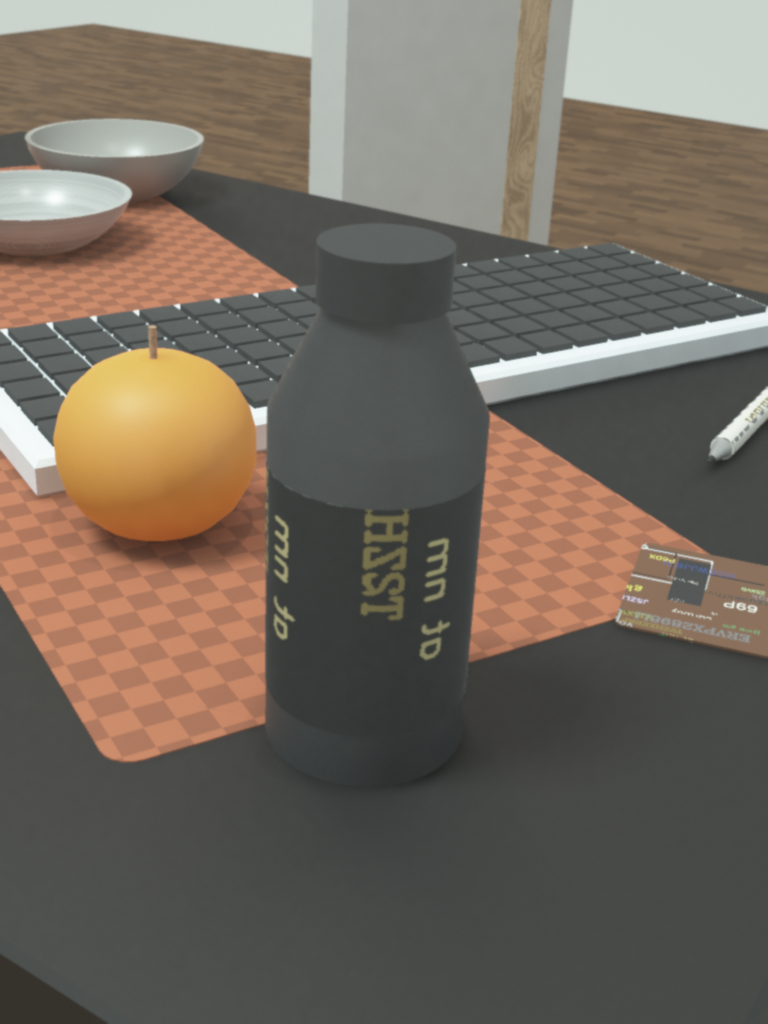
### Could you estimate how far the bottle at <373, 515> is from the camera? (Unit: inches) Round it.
11

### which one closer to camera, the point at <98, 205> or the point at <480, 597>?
point at <480, 597>

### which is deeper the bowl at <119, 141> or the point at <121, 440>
bowl at <119, 141>

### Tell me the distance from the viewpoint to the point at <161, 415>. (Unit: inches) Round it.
15

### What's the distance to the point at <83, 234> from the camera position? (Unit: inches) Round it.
26

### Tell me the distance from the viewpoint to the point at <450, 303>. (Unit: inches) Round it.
11

